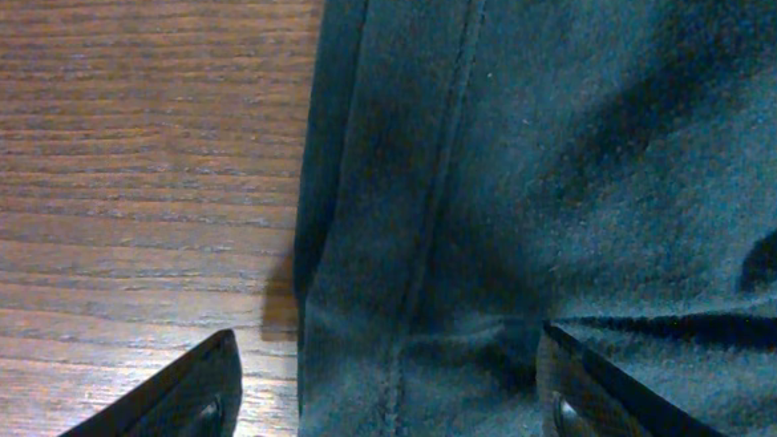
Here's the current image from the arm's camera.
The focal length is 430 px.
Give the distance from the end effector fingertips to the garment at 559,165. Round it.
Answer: 6 cm, roughly.
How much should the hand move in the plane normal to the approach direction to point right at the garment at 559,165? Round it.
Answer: Shift 4 cm right and 4 cm up.
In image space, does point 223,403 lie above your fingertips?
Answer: No.
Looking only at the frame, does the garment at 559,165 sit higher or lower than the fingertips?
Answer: The garment at 559,165 is higher in the frame.
